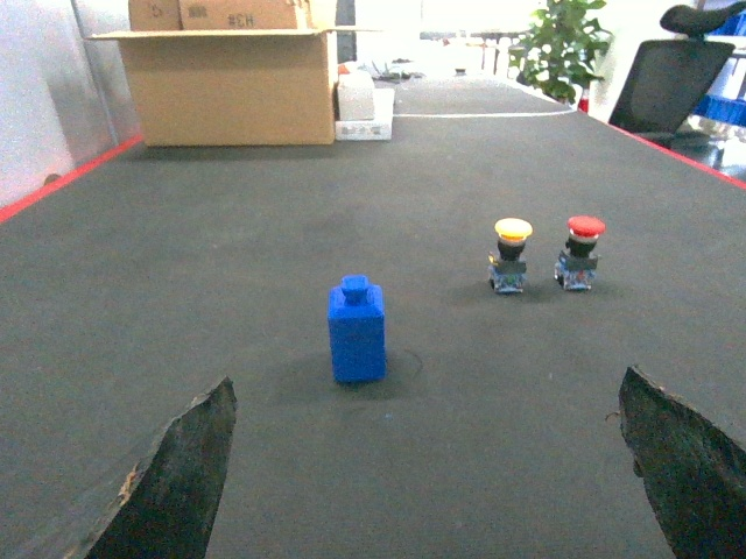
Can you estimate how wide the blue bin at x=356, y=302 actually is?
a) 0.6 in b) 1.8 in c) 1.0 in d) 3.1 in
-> b
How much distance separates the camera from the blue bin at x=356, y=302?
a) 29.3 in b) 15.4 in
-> b
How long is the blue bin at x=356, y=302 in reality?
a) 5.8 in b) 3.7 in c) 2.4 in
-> b
